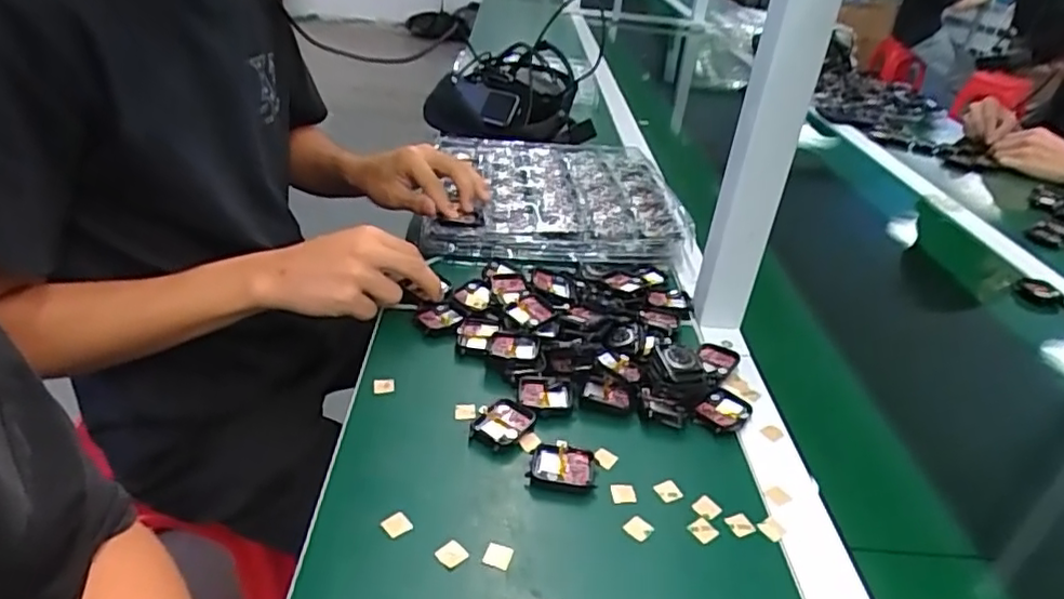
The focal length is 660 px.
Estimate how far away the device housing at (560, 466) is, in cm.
46.5
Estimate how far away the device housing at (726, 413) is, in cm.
52.8
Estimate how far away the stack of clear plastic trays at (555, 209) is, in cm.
80.7
